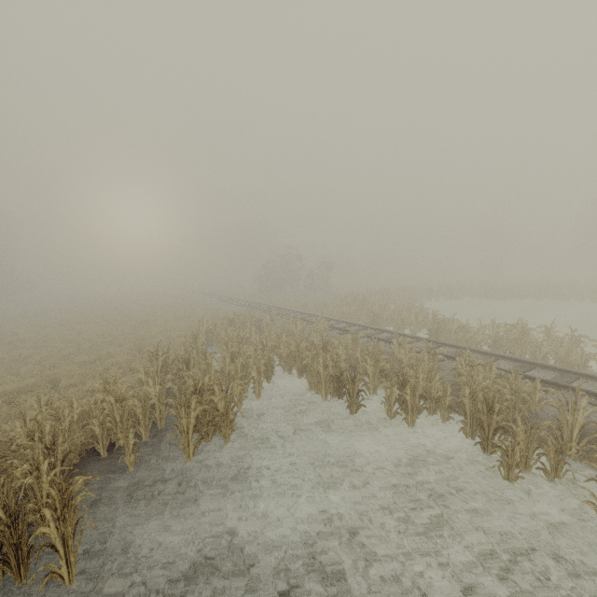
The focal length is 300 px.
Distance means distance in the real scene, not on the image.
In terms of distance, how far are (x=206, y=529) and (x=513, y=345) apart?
45.1 ft

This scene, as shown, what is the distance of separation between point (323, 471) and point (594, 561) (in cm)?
489

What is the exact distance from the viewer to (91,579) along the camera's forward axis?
4.85 metres

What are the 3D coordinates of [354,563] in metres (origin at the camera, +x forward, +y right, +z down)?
(5.00, 0.93, 4.45)

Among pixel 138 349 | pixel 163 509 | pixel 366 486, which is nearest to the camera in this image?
pixel 163 509

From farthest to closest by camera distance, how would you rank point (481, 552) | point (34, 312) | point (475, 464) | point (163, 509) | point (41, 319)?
point (34, 312) > point (41, 319) > point (475, 464) > point (163, 509) > point (481, 552)

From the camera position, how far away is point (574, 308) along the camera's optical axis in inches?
1102

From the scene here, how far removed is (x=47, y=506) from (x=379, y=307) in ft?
64.5

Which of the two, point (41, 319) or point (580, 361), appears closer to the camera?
point (580, 361)

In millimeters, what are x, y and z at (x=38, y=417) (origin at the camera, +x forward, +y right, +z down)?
(8180, -7119, 3259)

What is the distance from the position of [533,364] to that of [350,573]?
10061 mm

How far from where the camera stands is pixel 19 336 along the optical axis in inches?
851

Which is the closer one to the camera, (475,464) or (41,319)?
(475,464)

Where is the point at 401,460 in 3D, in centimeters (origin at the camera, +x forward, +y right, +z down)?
(757, 262, 411)

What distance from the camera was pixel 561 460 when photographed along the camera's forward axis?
6375 millimetres

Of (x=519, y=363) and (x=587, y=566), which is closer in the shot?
(x=587, y=566)

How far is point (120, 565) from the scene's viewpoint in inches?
199

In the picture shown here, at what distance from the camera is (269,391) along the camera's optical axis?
11.8m

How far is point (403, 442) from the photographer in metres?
8.31

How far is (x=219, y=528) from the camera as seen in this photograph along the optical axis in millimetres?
5727
